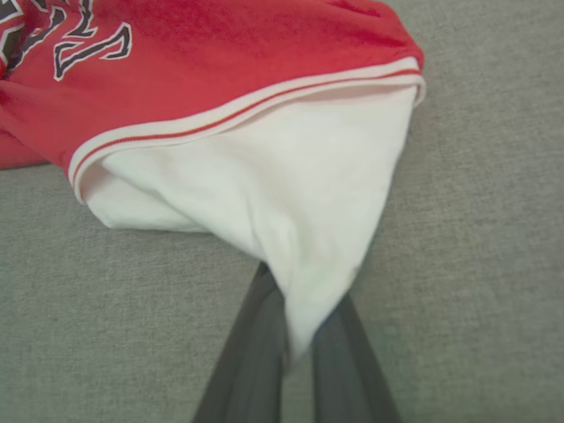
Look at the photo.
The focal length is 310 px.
closest to cam between the garment seen at (304, 237) and the point at (33, 234)?

garment seen at (304, 237)

From the point at (471, 332), how far is the garment seen at (304, 237)? Use cm. Number only.

6.7

Check whether the distance from the camera to the point at (170, 243) exceeds 8 centimeters.

yes

How far does the point at (75, 242) lie from the point of view of this shot? Use cm. Number only.

15.9

Camera distance of the point at (391, 364)? Use cm. Number only.

10.5

i need the depth for the point at (471, 332)
Use cm. Number only.

10.1

How far does the point at (41, 21) lie from the point of view of this shot? Use cm. Number only.

20.9

Can you tell how far the point at (368, 169) is from the camera? Use cm. Number only.

10.9

